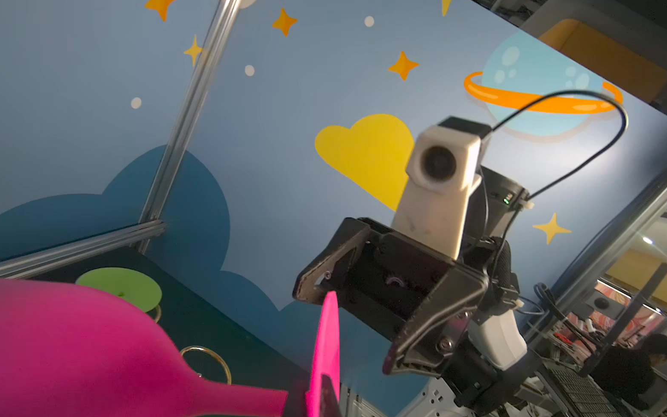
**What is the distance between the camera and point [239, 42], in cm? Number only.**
73.4

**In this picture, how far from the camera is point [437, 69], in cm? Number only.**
69.8

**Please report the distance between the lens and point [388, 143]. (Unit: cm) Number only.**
73.3

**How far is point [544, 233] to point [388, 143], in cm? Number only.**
41.2

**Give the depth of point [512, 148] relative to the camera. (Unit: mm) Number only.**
707

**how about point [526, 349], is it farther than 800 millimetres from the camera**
no

